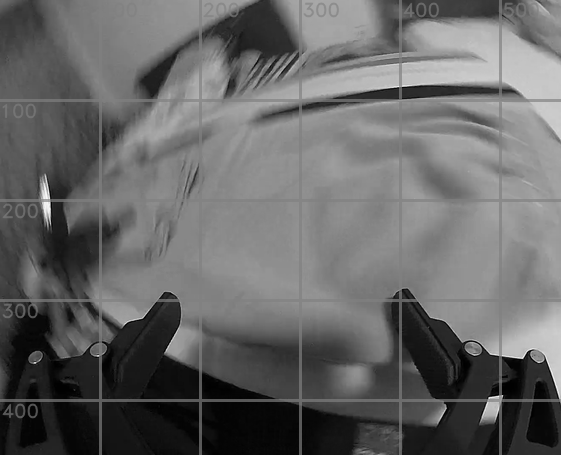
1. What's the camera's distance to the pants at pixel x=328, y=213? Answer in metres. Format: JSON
{"result_m": 0.198}
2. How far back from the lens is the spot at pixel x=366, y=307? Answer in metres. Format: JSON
{"result_m": 0.140}
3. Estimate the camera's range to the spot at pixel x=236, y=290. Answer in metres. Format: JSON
{"result_m": 0.190}
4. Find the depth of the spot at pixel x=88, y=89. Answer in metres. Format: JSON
{"result_m": 1.787}
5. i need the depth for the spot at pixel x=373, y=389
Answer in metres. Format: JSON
{"result_m": 0.120}
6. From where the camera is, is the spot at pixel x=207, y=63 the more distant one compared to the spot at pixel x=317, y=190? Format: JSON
{"result": true}
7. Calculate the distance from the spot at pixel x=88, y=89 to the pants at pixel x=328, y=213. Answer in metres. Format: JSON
{"result_m": 2.841}
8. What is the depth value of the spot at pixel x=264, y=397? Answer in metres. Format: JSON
{"result_m": 0.148}
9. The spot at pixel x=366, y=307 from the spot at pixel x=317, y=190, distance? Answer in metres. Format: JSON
{"result_m": 0.114}
